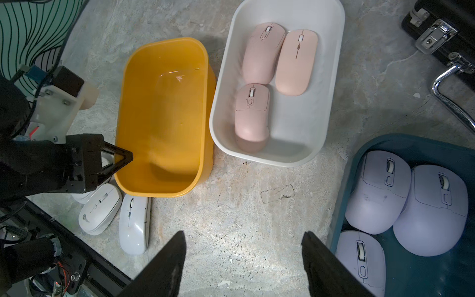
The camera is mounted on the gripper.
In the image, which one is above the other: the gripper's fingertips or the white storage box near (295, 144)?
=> the white storage box near (295, 144)
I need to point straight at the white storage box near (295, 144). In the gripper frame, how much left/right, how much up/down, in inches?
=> right by 3.6, down by 1.3
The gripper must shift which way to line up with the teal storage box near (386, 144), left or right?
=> right
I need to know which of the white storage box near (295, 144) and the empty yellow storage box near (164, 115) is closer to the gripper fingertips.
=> white storage box
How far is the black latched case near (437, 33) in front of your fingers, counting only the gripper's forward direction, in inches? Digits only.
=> 8.1
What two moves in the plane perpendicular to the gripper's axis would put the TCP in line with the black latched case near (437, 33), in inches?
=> right by 10.4, up by 4.6
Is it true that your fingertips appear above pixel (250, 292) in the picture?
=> yes
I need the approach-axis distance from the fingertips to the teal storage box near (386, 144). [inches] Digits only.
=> 5.2
